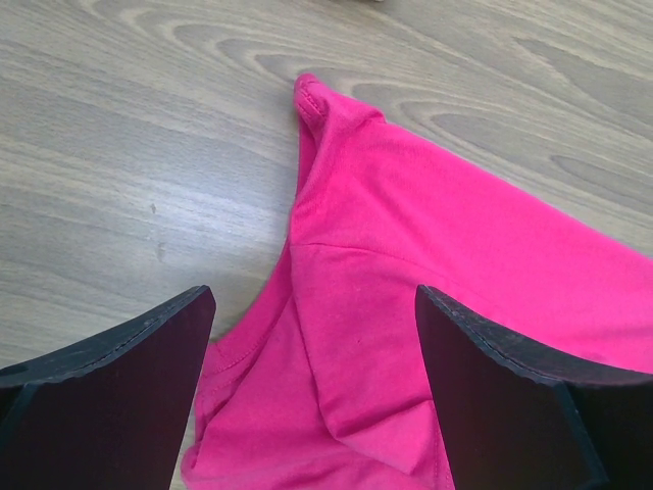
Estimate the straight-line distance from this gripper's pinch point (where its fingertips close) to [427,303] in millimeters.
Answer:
41

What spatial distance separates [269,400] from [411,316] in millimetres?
100

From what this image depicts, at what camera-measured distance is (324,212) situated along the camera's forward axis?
0.247 m

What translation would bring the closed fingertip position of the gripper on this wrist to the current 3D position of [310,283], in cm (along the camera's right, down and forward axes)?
(-0.5, 0.3, 9.1)

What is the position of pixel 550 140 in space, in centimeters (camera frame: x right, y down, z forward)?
(15.9, -7.9, 28.4)

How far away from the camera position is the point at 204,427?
23.3 centimetres

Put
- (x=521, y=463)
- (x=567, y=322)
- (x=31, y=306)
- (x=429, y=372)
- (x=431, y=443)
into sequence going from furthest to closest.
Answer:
(x=567, y=322)
(x=431, y=443)
(x=31, y=306)
(x=429, y=372)
(x=521, y=463)

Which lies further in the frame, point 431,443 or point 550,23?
point 550,23

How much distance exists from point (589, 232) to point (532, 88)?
0.111 meters

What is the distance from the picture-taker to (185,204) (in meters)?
0.235

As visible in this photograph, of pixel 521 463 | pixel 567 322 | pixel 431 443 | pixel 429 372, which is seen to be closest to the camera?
pixel 521 463

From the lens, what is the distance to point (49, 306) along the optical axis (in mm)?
220

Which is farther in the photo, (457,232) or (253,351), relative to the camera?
(457,232)

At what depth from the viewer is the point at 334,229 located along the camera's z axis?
0.805 ft

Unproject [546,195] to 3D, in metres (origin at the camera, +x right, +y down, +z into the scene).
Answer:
(0.155, -0.039, 0.283)

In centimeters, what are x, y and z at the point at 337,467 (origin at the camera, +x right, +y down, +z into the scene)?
(0.5, 13.2, 24.2)

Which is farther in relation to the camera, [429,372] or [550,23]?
[550,23]

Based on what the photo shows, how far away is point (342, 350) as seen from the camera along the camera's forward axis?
24.5 centimetres

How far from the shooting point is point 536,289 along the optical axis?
0.274 m

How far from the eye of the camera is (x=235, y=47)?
242 millimetres

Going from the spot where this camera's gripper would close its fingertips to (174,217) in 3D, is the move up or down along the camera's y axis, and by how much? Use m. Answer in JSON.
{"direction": "up", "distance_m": 0.035}

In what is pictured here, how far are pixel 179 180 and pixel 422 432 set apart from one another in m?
0.216

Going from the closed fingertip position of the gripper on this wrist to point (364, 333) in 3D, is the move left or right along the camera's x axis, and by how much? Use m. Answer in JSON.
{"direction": "right", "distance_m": 0.028}

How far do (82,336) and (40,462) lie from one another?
7.22 inches

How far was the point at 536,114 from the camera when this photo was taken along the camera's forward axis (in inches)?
11.12

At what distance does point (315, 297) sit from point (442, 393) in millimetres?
130

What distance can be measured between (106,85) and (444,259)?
0.230m
